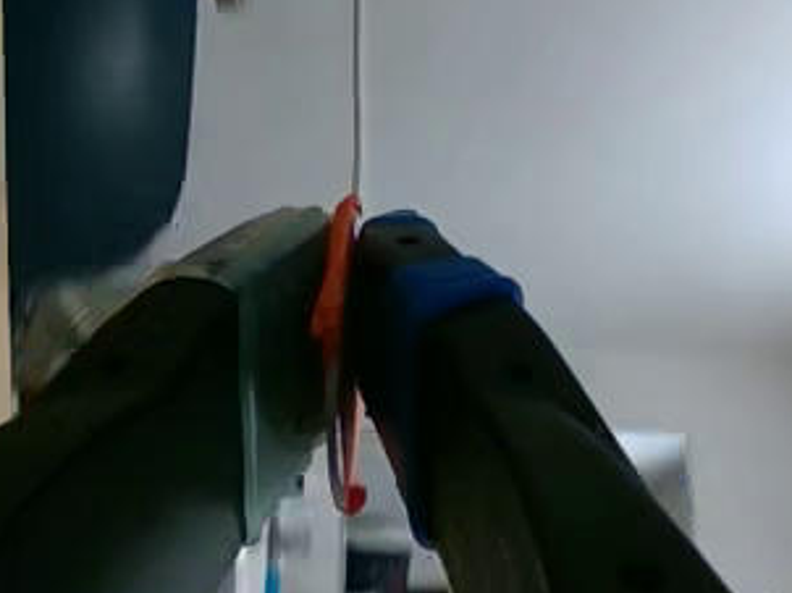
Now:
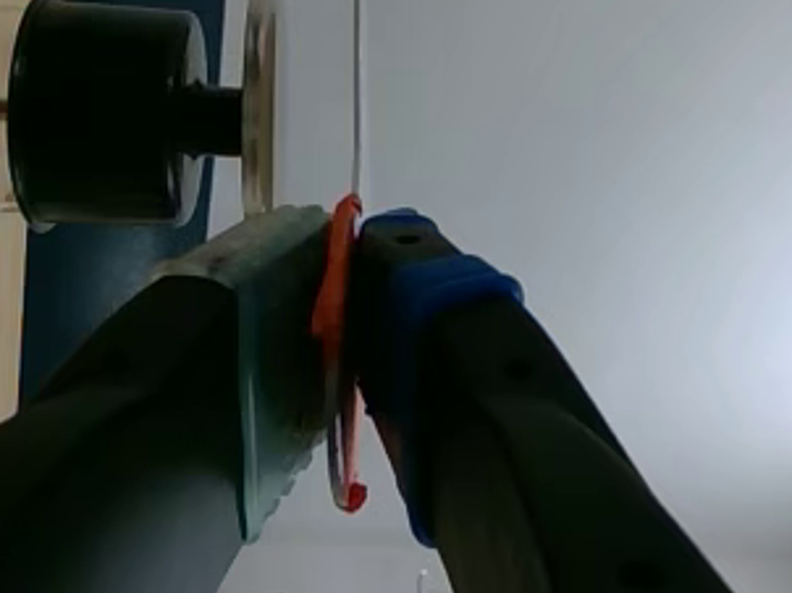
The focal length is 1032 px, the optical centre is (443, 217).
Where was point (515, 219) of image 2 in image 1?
[517, 22]
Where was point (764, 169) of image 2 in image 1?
out of view
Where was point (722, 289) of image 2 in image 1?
[727, 95]
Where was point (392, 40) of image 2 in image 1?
out of view
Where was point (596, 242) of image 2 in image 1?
[600, 46]
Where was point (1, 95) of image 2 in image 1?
out of view
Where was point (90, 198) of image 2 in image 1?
out of view
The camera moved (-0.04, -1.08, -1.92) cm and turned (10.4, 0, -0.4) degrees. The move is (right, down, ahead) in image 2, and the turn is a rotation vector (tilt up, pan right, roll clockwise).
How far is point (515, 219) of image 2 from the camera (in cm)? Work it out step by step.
In image 1: (517, 22)
Lens distortion: small
Corrected for the turn = (517, 22) rotated by (-10.4, 0, 0.4) degrees = (516, 212)
Parallax in y = 212 - 219 = -7 px, too small to triangulate
Estimated depth ≈ 146.9 cm
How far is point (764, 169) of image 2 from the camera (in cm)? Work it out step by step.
In image 1: out of view, so can't triangulate
Estimated depth ≈ 138.0 cm
